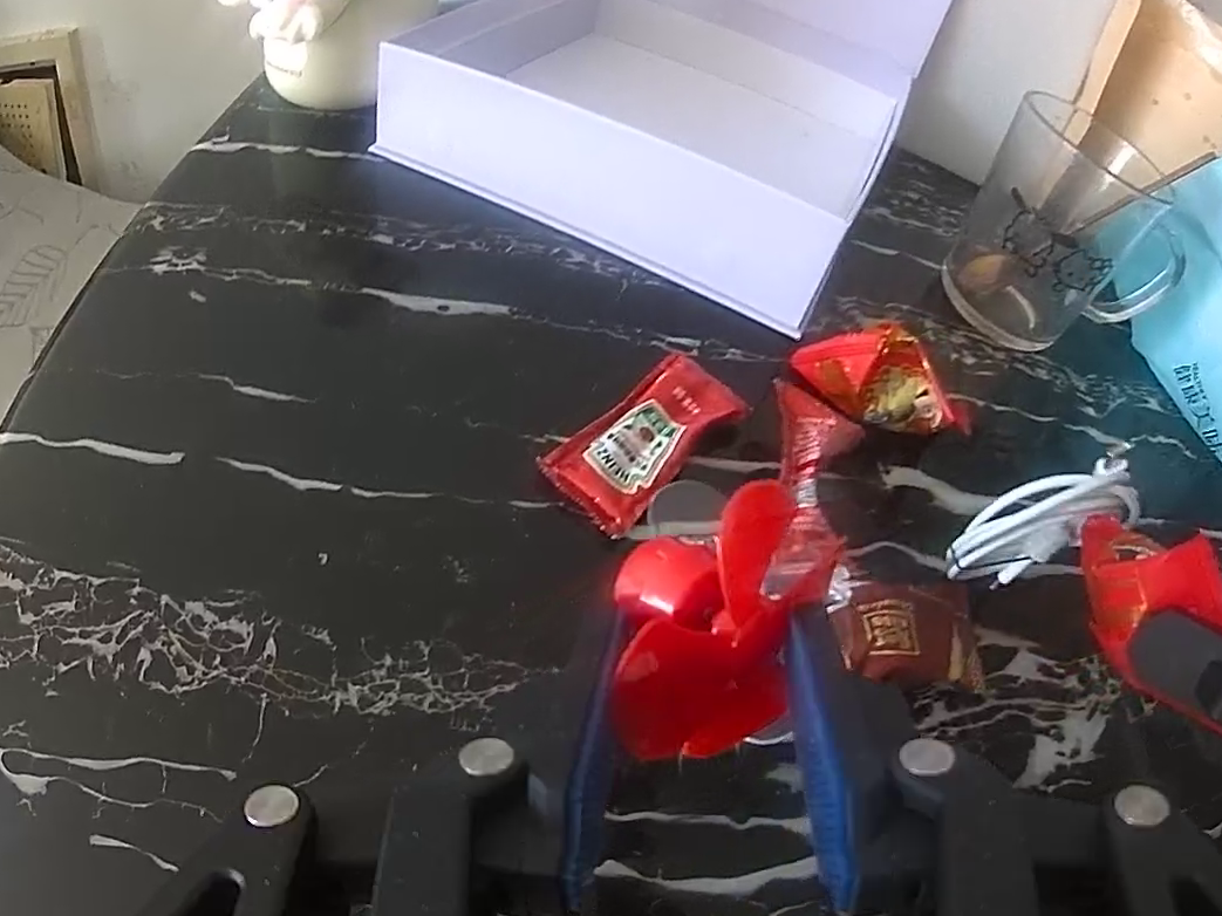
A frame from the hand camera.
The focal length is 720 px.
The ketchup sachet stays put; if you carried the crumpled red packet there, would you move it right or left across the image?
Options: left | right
left
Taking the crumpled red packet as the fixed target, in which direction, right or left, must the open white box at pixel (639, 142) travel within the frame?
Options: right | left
right
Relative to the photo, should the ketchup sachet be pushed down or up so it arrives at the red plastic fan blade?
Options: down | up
down
